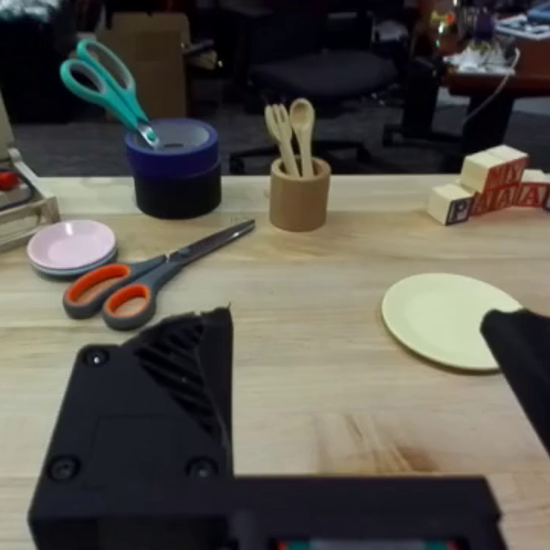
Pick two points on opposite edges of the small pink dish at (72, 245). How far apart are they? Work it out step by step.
Actual size ≈ 8.1 cm
Edge pixels: (28, 245), (115, 245)
Apparent size = 115 − 28 = 87 px
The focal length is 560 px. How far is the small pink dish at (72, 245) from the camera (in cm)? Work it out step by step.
Depth = focal length × actual size / apparent size = 560 × 8.1 / 87 = 52.1 cm
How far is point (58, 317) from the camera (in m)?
0.46
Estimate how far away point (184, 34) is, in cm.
290.5
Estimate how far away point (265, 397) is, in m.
0.39
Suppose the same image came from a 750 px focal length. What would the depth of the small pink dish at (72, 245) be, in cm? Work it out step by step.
Depth = focal length × actual size / apparent size = 750 × 8.1 / 87 = 69.8 cm
